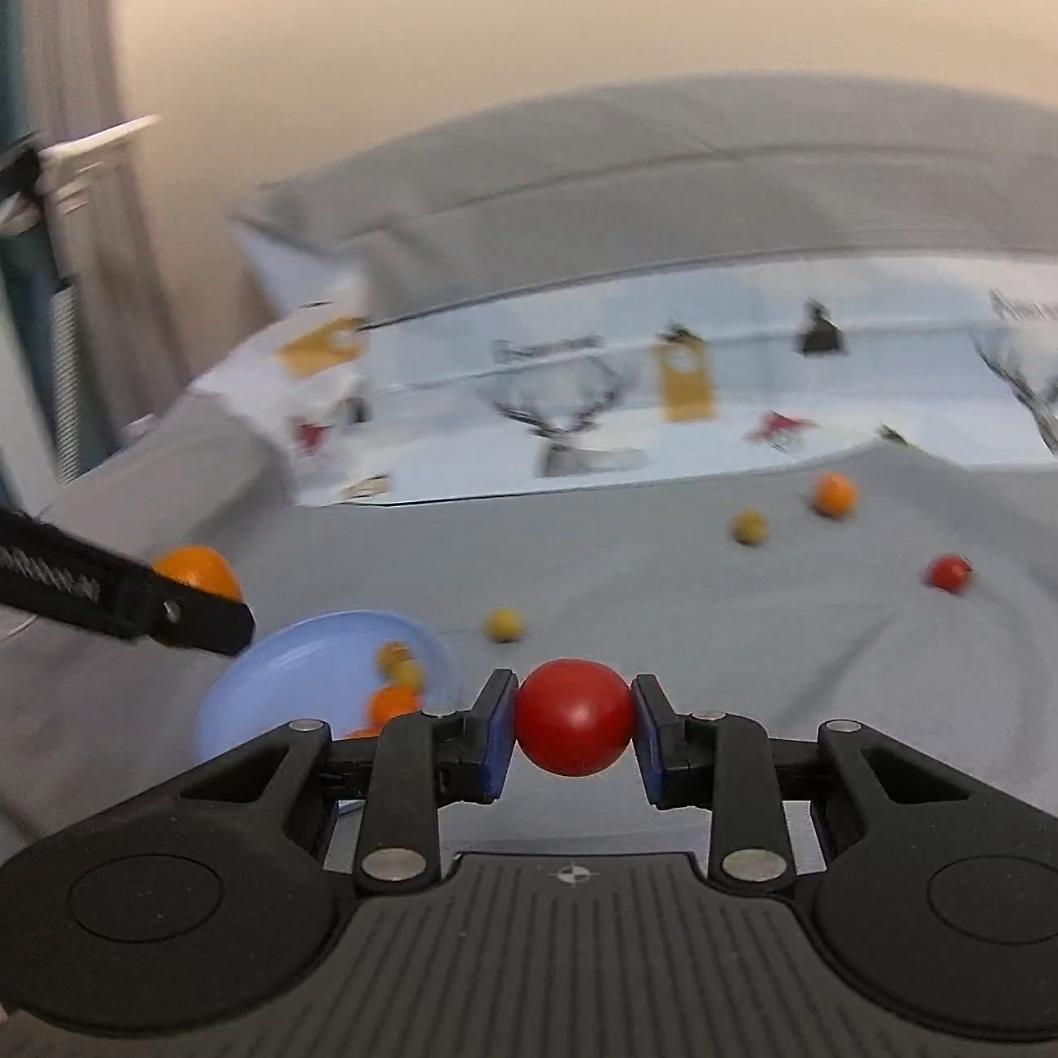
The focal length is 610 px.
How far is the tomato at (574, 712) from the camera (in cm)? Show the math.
Real size ≈ 2.5 cm
Opposite edges: (574, 659), (574, 777)
Size in the image = 777 - 659 = 118 px
Depth = focal length × real size / size in the image = 610 × 2.5 / 118 = 12.9 cm
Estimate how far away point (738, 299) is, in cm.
63.0
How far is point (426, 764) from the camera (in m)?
0.080
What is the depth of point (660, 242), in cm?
62.1
